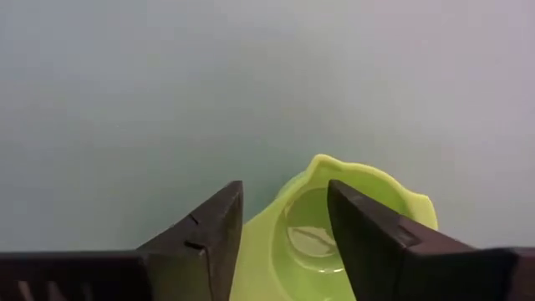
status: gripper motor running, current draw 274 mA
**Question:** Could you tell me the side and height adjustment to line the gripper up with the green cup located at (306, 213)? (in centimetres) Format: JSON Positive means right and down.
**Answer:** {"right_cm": 0.9, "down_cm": 2.2}

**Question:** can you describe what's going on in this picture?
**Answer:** two dark gripper fingers reach in from the bottom of the view, with a light green cup-like container with a wavy rim by their tips. behind it is a plain, blue-grey background with nothing else on it.

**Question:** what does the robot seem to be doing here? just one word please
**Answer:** grasping

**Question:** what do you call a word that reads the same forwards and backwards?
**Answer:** a palindrome

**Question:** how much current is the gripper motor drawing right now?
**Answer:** it's drawing 274 mA.

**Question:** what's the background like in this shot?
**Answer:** it's a plain, smooth blue-grey surface.

